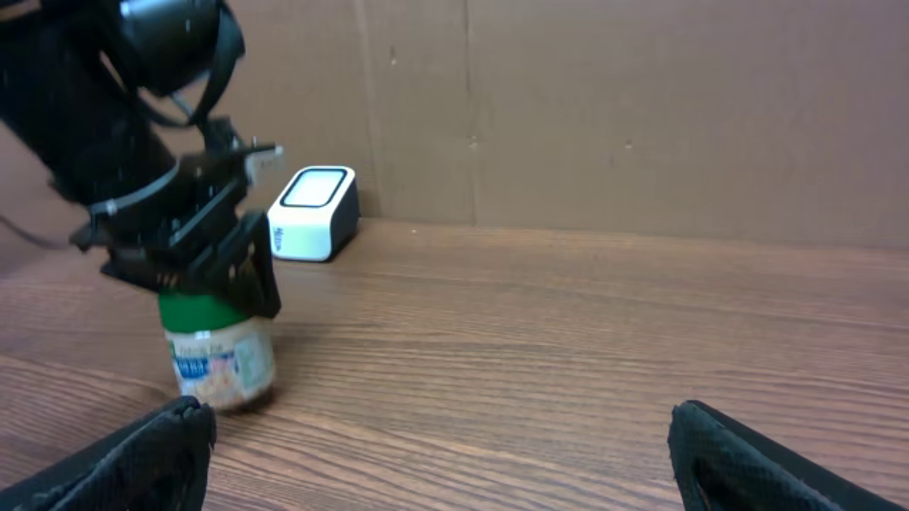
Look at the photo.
Operator: How far does the hand have to reach forward to get level with the green-lidded jar? Roughly is fine.
Robot: 18 cm
Operator: How far do I need to slide sideways to line up with the green-lidded jar? Roughly is fine.
Robot: left: 16 cm
